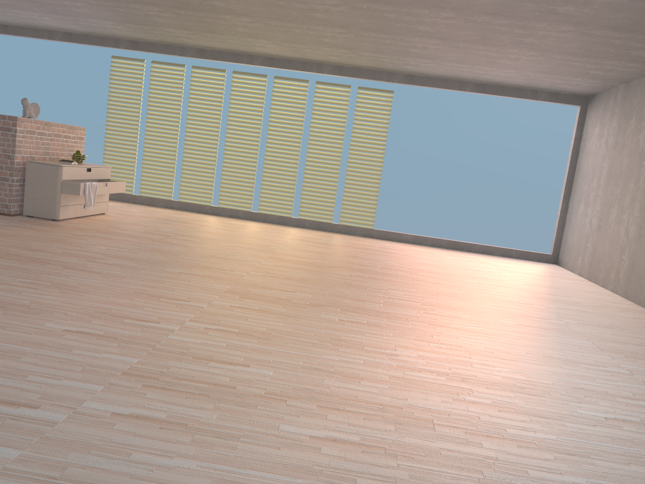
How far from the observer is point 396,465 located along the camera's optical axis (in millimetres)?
1908

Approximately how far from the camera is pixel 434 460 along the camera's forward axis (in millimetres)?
1973

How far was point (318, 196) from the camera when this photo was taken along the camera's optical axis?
8580 mm

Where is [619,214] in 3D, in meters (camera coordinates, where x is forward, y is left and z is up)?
(6.51, -3.46, 0.32)

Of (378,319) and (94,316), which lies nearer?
(94,316)

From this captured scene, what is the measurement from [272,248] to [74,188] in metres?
2.23

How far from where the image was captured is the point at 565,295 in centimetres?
574

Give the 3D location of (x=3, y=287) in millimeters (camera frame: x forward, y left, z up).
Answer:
(3362, 1920, -271)

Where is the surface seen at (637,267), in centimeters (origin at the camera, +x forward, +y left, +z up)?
(590, -333, -27)

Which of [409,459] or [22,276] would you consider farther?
[22,276]

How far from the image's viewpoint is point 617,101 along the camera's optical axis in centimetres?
703

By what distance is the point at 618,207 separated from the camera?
6.55 metres

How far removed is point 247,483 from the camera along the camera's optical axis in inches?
66.4

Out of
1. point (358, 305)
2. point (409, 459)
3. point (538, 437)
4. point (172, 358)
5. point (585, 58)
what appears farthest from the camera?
point (585, 58)

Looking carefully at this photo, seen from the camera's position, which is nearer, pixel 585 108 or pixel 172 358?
pixel 172 358

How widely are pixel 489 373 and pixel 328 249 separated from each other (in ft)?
12.8

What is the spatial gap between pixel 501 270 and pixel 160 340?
517 cm

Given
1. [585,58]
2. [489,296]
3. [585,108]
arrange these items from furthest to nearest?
1. [585,108]
2. [585,58]
3. [489,296]

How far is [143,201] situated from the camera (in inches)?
347

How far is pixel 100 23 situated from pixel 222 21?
2.16m

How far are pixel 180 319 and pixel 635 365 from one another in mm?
2830

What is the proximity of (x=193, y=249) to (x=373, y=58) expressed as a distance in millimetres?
3714

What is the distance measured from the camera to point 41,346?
2.52m
